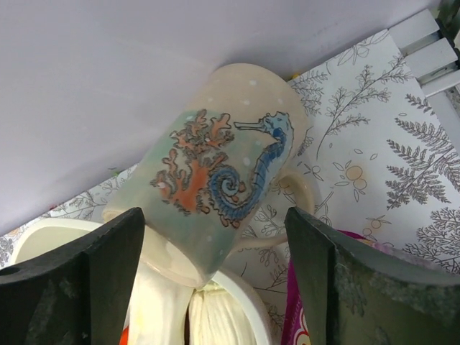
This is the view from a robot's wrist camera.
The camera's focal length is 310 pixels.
As pictured, are the gripper fingers to the right or the left of the white dish at (x=241, y=296)?
Answer: left
The mug at (x=225, y=172) doesn't move. Which direction in the frame, up or down, does the white dish at (x=241, y=296) have to travel to reach it?
Answer: up
Would moving the gripper ahead by 1.7 inches carry its fingertips past the mug at (x=225, y=172)?
Answer: yes
